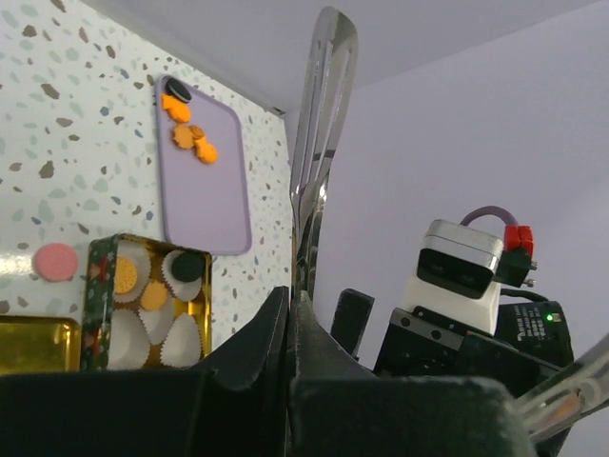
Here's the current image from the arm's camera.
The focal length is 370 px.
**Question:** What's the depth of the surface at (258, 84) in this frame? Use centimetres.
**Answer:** Around 84.1 centimetres.

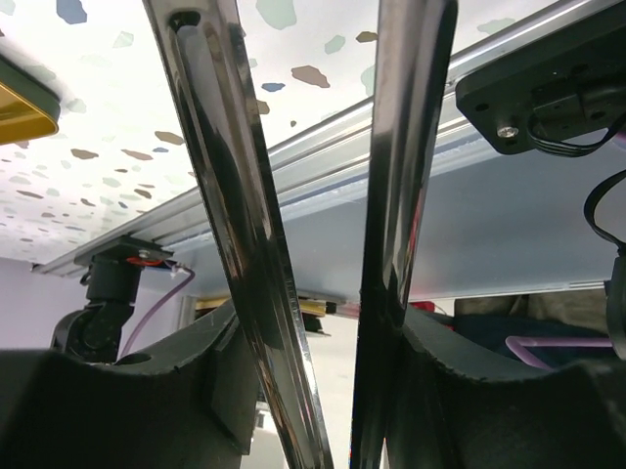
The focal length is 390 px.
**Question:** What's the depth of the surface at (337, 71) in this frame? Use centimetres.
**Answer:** Around 18.3 centimetres.

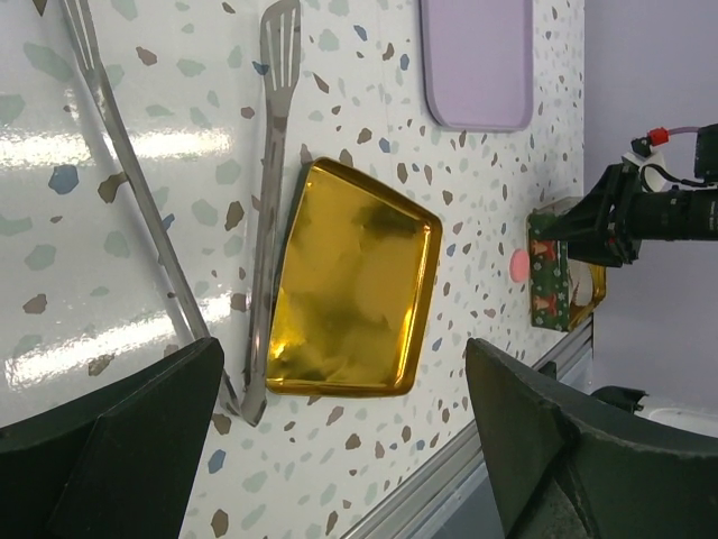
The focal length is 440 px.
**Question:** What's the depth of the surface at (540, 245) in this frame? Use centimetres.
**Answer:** Around 60.8 centimetres.

